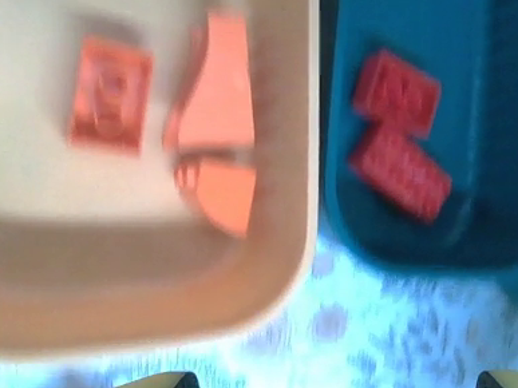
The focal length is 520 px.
In real life, the orange lego near column 114, row 76 is about 45 mm long.
Along the camera's viewing axis, the orange lego near column 114, row 76 is 236 mm out.
The orange tub appears at a camera distance of 243 mm.
